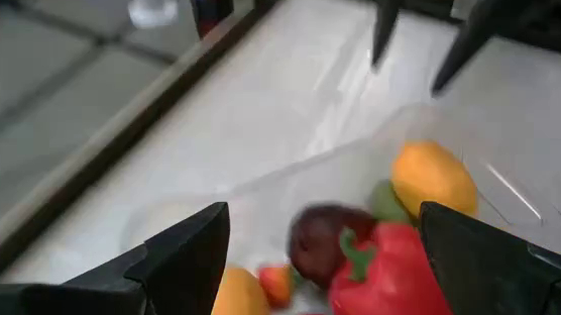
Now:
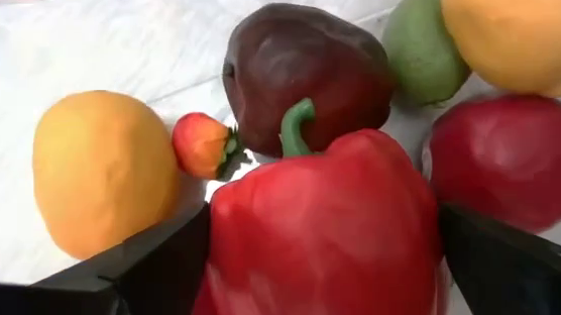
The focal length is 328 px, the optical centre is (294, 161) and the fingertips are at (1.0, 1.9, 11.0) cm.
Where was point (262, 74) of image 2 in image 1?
[317, 233]
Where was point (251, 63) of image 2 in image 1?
[310, 231]
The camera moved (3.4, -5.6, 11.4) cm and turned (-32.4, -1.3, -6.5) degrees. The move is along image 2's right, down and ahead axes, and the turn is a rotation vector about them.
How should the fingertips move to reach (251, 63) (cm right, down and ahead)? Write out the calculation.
In image 1: (310, 231)
Lens distortion: small
With the camera's turn undone = (310, 231) rotated by (32.4, 1.3, 6.5) degrees = (321, 42)
Parallax in x = 321 − 251 = 70 px
Pixels from centre = 321 − 294 = 27 px
Depth = (focal length × move right − pixels from centre × move ahead) ÷ parallax = (328 × 3.4 − 27 × 11.4) ÷ 70 = (1115.2 − 307.8) ÷ 70 = 807.4 ÷ 70 = 11.5 cm
Right of the camera = (x − centre x) × depth ÷ focal length = (251 − 294) × 11.5 ÷ 328 = -1.5 cm
Down from the camera = (y − centre y) × depth ÷ focal length = (63 − 161) × 11.5 ÷ 328 = -3.4 cm
From the fingertips = (right, down, depth) − fingertips = (-1.5, -3.4, 11.5) − (1.0, 1.9, 11.0) = (-2.5, -5.3, 0.5) cm
Would the fingertips close on that exact spot? no
